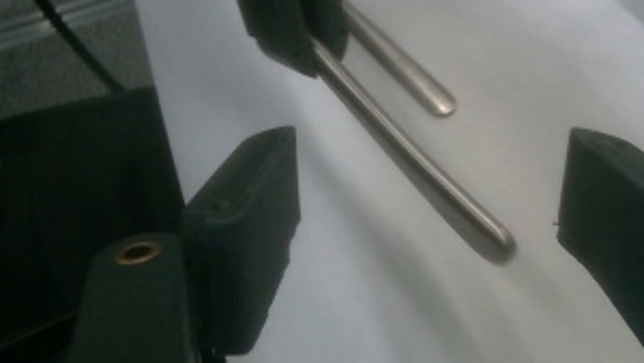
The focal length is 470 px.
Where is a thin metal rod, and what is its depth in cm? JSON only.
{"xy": [488, 237], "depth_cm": 12.9}
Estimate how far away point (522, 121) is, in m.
0.21
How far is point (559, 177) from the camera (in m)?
0.20
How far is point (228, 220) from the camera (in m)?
0.07
